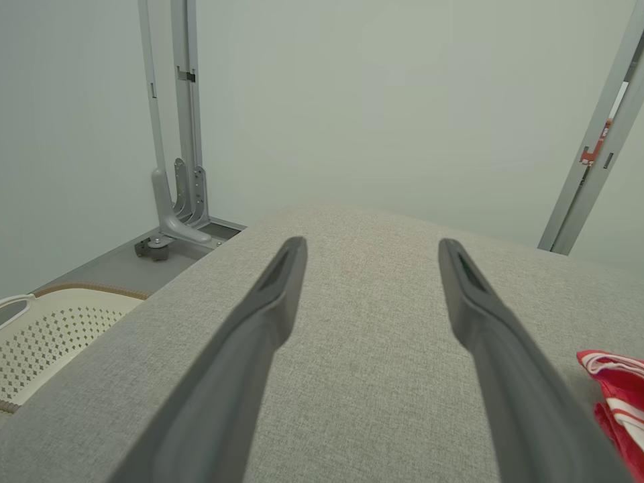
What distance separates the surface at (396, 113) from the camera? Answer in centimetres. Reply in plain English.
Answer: From where the picture was taken, the surface at (396, 113) is about 74.8 centimetres away.
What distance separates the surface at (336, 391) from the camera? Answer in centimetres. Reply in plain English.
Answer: From where the picture was taken, the surface at (336, 391) is about 24.7 centimetres away.
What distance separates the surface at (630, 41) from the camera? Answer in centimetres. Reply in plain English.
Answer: From where the picture was taken, the surface at (630, 41) is about 51.9 centimetres away.
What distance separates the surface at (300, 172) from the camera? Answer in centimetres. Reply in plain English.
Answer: From where the picture was taken, the surface at (300, 172) is about 91.3 centimetres away.
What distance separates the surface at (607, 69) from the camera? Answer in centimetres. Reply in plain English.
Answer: From where the picture was taken, the surface at (607, 69) is about 55.2 centimetres away.
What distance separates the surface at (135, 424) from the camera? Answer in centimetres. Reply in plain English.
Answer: From where the picture was taken, the surface at (135, 424) is about 22.9 centimetres away.
